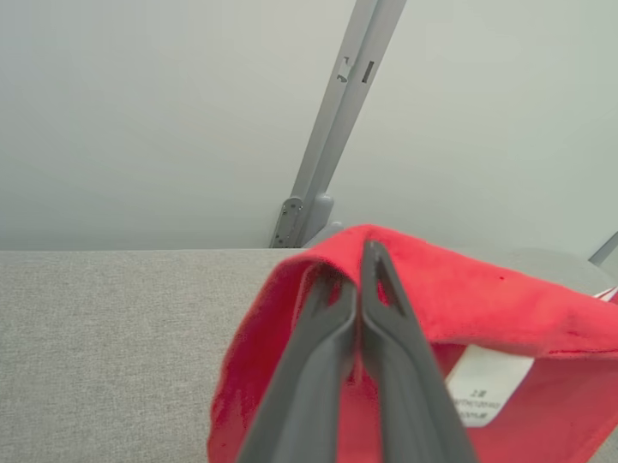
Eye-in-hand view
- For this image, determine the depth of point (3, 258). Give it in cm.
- 34.0 cm
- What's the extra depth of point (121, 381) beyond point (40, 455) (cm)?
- 4.3 cm
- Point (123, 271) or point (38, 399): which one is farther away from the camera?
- point (123, 271)
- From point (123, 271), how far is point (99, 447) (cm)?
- 14.6 cm
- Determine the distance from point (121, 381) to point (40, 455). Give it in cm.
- 5.9 cm
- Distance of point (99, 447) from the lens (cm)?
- 26.0 cm
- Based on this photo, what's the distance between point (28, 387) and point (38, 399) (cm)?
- 1.1 cm
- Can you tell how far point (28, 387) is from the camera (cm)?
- 27.5 cm
